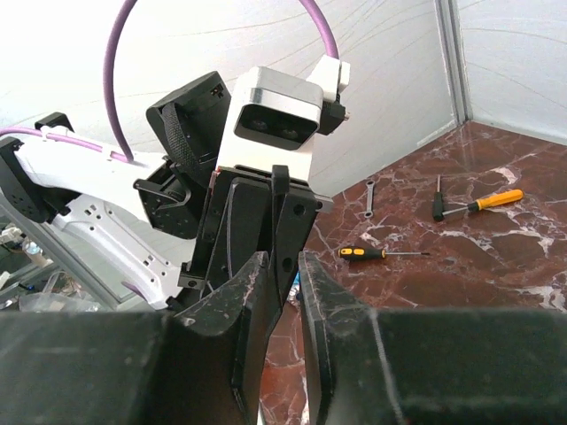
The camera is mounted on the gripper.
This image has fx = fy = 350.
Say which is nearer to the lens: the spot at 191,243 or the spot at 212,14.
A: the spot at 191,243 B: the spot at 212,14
B
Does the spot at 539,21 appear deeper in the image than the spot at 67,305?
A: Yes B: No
B
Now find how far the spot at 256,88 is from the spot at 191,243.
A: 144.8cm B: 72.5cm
B
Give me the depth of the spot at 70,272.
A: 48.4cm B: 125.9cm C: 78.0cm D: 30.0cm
C
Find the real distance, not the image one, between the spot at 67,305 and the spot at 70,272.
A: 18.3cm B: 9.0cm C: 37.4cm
A
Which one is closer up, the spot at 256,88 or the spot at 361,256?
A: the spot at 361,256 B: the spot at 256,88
B
